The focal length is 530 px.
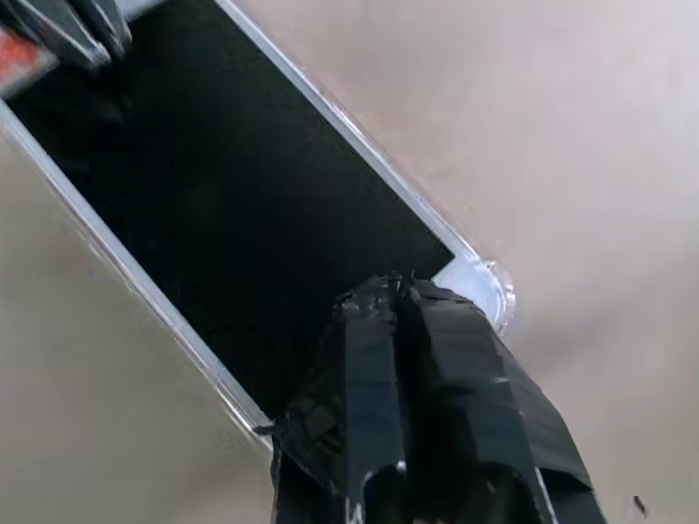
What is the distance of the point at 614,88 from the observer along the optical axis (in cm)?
11.7

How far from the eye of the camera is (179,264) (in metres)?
0.10

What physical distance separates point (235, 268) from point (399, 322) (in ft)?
0.12

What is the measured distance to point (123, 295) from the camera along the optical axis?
99 mm

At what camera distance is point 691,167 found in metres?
0.11

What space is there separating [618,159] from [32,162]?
0.12m

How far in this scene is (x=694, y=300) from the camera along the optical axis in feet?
0.34

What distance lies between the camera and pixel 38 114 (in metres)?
0.10

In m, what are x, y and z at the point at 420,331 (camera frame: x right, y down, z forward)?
(0.010, 0.009, 0.072)

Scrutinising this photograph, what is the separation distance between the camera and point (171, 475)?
0.09 meters

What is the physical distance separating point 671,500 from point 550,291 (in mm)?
43

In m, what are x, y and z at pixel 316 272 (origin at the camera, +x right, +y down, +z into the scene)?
(-0.006, 0.002, 0.101)

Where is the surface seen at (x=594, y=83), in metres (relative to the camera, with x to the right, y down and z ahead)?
(0.054, -0.040, 0.117)

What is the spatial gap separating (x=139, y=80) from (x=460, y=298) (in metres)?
0.08

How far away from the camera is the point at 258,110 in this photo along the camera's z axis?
0.11m

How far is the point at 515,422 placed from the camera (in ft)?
0.19

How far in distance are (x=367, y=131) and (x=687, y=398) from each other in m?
0.08
